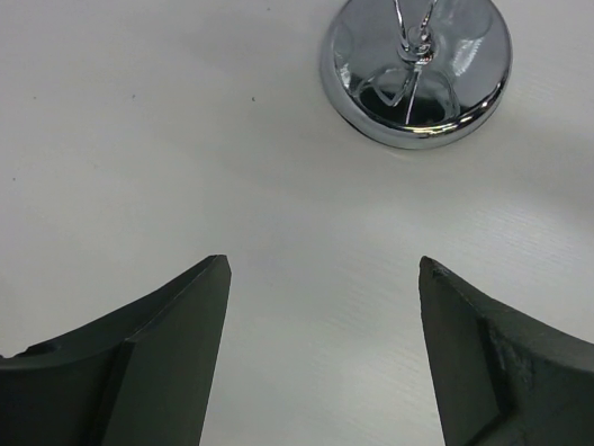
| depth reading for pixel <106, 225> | 35.1 cm |
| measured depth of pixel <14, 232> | 35.6 cm |
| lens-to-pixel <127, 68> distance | 37.1 cm |
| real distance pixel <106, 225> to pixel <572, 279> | 35.8 cm |
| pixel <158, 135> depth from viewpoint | 35.9 cm |
